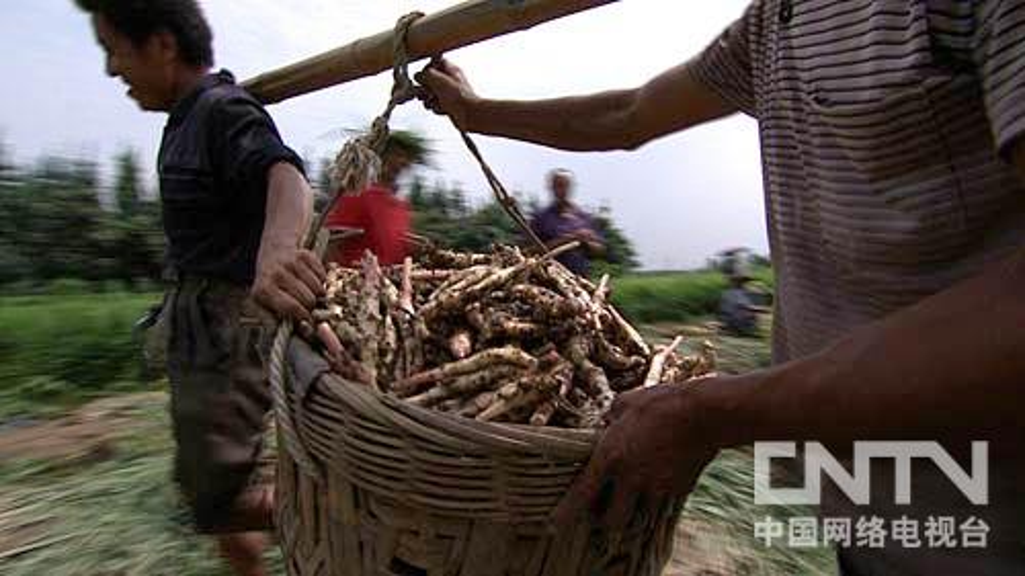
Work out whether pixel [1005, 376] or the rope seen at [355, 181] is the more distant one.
the rope seen at [355, 181]
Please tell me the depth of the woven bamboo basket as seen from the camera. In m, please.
about 1.46 m
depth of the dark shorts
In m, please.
about 2.60 m
